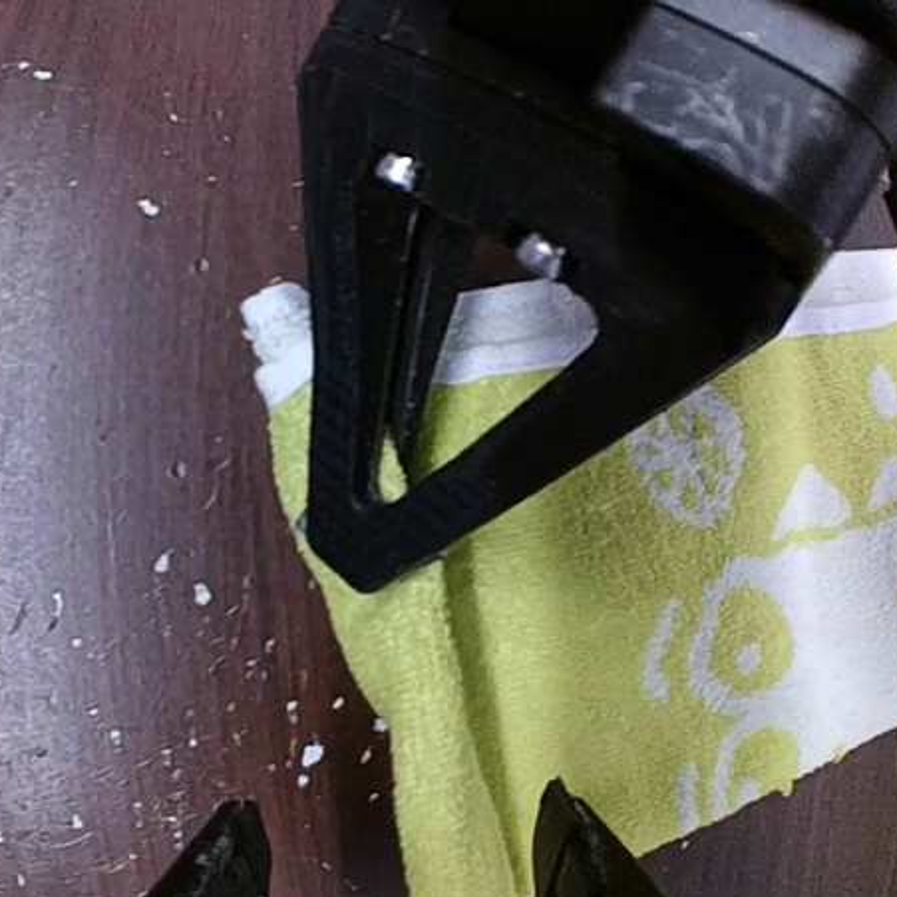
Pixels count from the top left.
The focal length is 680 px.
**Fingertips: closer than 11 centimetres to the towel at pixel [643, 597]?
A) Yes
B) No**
A)

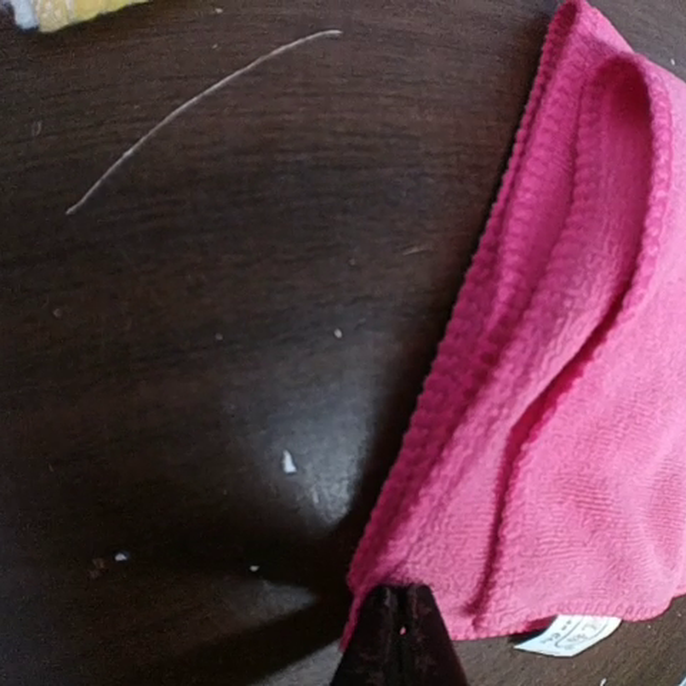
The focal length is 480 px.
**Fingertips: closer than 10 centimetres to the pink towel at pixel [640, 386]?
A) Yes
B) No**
A)

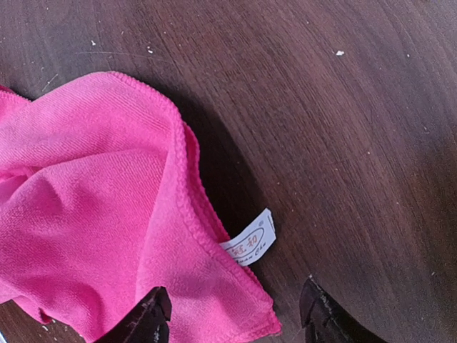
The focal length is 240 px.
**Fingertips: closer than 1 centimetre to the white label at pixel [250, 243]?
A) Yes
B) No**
B)

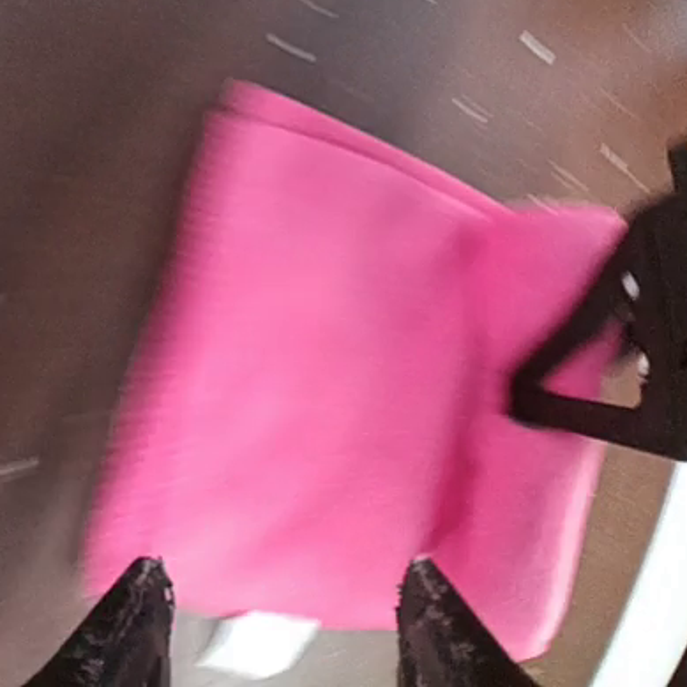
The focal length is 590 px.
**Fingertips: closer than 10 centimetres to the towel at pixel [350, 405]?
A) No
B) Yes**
B)

